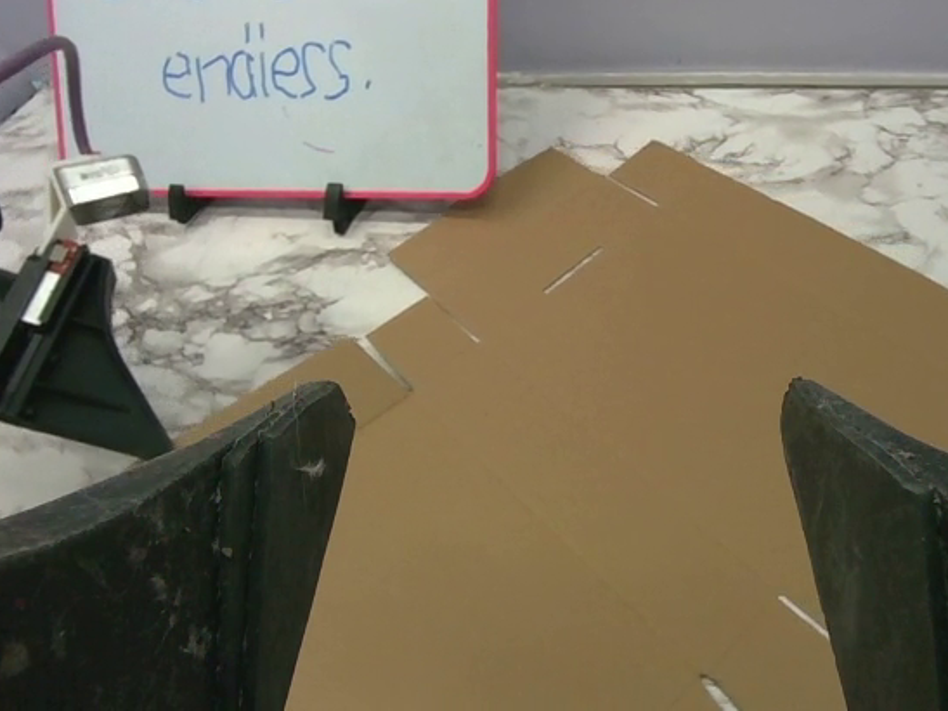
How far forward is the cardboard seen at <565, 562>, measured from the fingertips along where the gripper points, in centimeters?
Approximately 7.5 cm

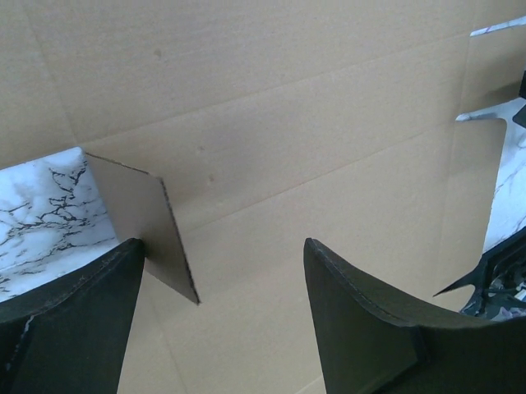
How far forward is the cardboard seen at <283, 104>, measured from the fingertips along where the gripper points, in centimeters?
Approximately 7.7 cm

